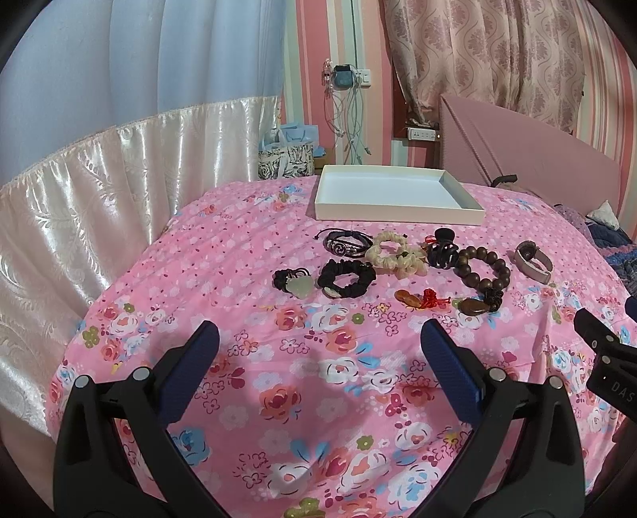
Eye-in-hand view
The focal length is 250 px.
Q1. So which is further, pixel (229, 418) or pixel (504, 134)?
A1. Pixel (504, 134)

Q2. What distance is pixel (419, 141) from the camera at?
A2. 109.8 centimeters

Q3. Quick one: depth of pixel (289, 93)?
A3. 102.9 centimeters

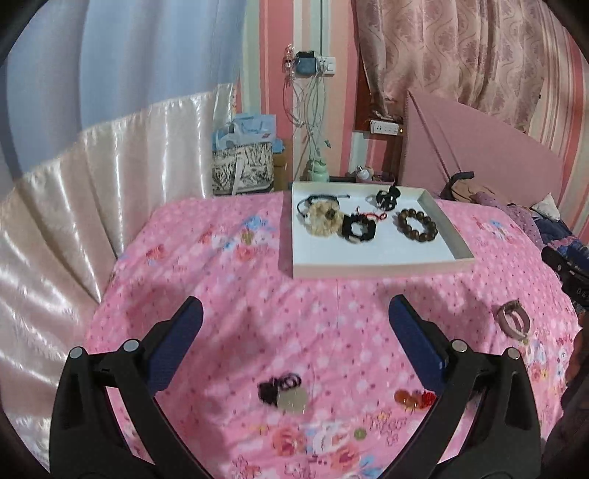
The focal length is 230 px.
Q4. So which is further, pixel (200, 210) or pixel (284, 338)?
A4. Pixel (200, 210)

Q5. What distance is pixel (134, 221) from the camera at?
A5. 39.9 centimeters

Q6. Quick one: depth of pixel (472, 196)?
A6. 89.6 centimeters

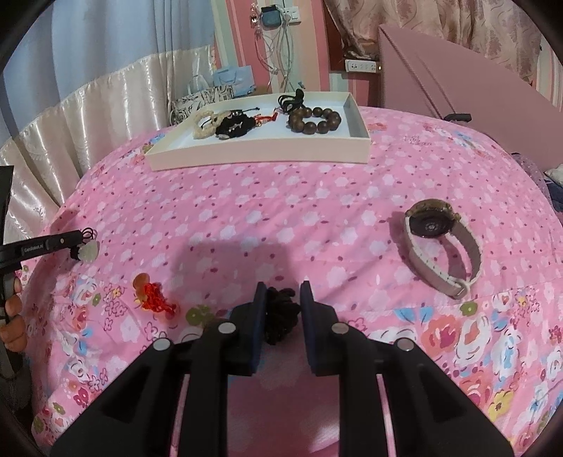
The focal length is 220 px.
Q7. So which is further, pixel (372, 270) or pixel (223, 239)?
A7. Pixel (223, 239)

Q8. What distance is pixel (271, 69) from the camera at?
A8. 84.0 centimeters

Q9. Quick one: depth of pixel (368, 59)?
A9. 70.4 centimeters

